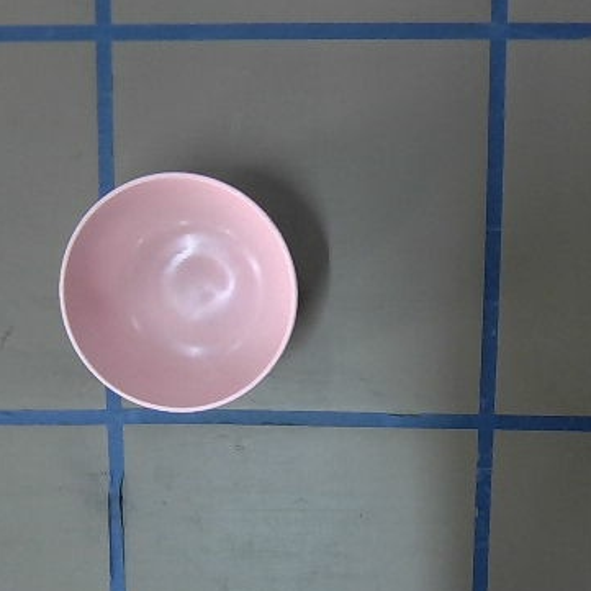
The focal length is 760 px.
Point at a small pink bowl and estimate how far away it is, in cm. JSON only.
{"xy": [175, 287], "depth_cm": 47.2}
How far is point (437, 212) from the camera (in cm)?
46.9
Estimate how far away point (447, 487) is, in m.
0.490
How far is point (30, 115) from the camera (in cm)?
47.3
